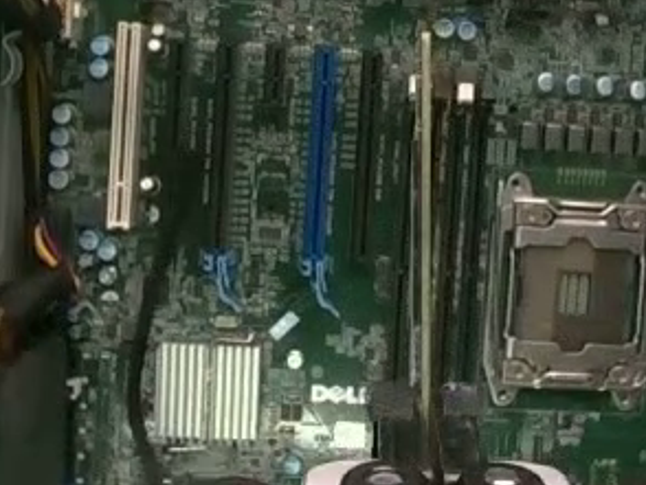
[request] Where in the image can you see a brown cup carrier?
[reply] brown cup carrier not visible
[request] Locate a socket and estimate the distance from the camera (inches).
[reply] x=572, y=297, 15 inches
